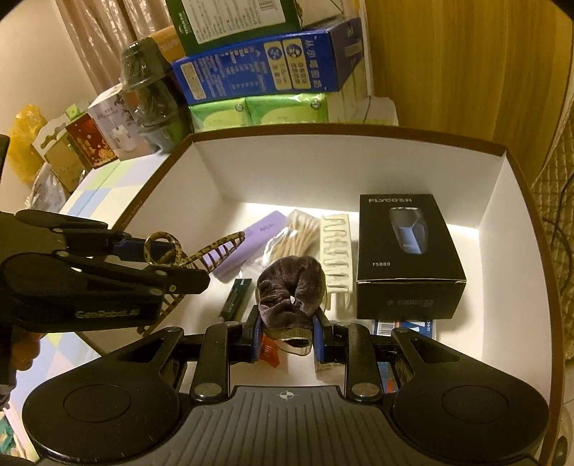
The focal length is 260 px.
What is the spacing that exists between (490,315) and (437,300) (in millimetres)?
81

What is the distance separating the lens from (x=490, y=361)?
158 mm

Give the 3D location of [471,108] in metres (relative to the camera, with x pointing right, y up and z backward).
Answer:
(0.404, 0.305, -0.420)

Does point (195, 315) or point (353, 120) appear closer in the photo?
point (195, 315)

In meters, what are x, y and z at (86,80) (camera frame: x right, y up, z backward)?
(-1.470, 1.246, -1.270)

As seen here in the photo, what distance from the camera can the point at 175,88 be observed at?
0.412 metres

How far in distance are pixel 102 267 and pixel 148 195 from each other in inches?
5.84

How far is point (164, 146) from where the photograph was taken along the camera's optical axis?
495mm

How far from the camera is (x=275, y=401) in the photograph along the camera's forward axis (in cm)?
5.4

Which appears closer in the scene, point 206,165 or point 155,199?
point 155,199

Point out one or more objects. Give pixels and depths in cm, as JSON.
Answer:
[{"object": "white box", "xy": [502, 200], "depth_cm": 18.0}, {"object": "purple scrunchie", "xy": [290, 286], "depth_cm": 12.3}]

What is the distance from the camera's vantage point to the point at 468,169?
0.650 ft

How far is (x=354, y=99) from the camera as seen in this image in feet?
1.311

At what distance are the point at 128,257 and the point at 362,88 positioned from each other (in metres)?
0.478

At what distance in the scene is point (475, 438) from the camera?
34mm

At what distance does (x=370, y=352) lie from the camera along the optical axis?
0.247ft

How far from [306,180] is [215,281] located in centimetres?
14.9

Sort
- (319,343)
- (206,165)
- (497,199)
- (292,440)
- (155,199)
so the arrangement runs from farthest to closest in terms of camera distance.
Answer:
1. (206,165)
2. (155,199)
3. (497,199)
4. (319,343)
5. (292,440)
